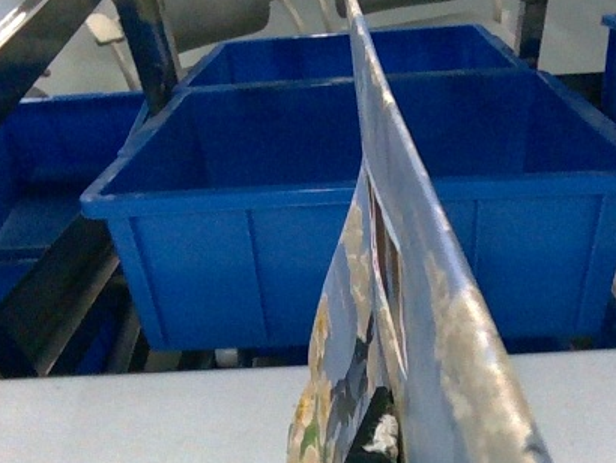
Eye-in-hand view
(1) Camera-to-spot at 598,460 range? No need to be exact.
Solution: 40 cm.
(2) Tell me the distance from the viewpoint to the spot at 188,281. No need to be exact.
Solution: 54 cm.
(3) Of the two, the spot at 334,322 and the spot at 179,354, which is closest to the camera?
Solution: The spot at 334,322.
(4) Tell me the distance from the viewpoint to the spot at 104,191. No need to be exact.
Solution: 53 cm.
